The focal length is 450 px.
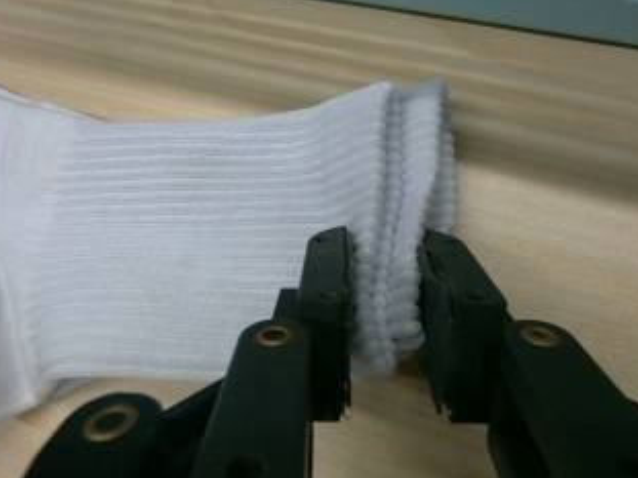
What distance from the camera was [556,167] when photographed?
0.114 m

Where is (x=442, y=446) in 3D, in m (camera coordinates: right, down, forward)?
(0.028, 0.048, 0.101)

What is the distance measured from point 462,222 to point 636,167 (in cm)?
4.6

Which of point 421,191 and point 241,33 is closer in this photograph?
point 421,191

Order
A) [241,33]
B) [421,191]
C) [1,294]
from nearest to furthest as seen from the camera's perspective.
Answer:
[421,191] < [1,294] < [241,33]

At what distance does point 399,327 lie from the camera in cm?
8.7

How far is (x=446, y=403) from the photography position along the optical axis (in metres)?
0.075

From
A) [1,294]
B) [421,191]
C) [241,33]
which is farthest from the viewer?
[241,33]

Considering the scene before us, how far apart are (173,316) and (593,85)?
12.6cm

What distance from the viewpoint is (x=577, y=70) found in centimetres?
12.1

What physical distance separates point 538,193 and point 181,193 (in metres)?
0.095

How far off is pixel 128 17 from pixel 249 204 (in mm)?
108

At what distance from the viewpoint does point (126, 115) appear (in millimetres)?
154

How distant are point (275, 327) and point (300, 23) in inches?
4.60

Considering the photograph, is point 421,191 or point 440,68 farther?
point 440,68

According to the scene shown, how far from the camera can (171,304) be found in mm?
105

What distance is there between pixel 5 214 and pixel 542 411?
0.503 ft

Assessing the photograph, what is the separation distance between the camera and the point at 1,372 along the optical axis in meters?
0.112

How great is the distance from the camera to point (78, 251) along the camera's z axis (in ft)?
0.405

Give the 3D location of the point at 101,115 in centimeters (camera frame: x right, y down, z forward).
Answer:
(-7.4, -4.2, 15.7)

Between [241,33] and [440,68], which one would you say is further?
[241,33]

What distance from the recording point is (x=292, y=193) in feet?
0.355

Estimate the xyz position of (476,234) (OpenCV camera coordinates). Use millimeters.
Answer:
(41, -1, 114)
